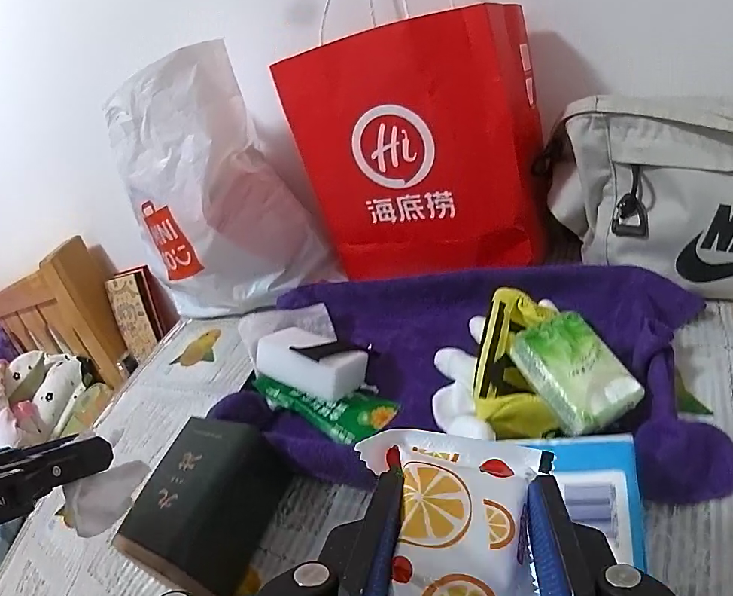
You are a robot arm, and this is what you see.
(1) Who is nearer to the camera, point <167, 260> or point <174, 155>? Use a full sentence.
Solution: Between point <167, 260> and point <174, 155>, the lens is nearest to point <174, 155>.
(2) Need depth of point <182, 274> from the camera. Report lengths in inches. Round it. Use a full sentence.
Solution: Point <182, 274> is at a depth of 21 inches.
(3) depth of point <709, 268> relative to point <726, 492>, how much more
Report lengths in inches. Round it. Use a full sentence.
Solution: The camera's distance to point <709, 268> is greater than its distance to point <726, 492> by 5 inches.
(4) Please estimate how far point <726, 492> lies from point <182, 274>. Report lengths in inches. Round it. Use a full sentence.
Solution: The segment joining point <726, 492> and point <182, 274> has a length of 23 inches.
(5) Range to point <530, 216>, in inches? Round it. Use a full sentence.
Solution: The depth of point <530, 216> is 17 inches.
(6) From this vantage point, how far off is point <148, 461>, in inches? Round it. Use a full sentence.
Solution: Point <148, 461> appears at a camera distance of 16 inches.
